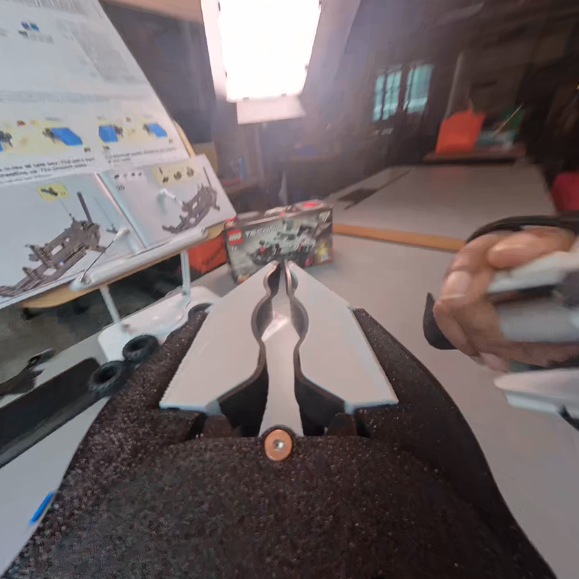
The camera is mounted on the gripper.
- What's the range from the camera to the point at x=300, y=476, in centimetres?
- Approx. 4.7 cm.
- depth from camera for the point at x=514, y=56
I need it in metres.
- Approx. 3.438 m.
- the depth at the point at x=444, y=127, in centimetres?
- Approx. 223.9 cm.
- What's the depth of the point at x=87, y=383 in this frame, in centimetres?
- Approx. 34.8 cm.
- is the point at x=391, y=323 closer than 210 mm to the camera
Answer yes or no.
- No.
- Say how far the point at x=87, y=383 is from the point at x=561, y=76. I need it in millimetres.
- Approx. 5585 mm.
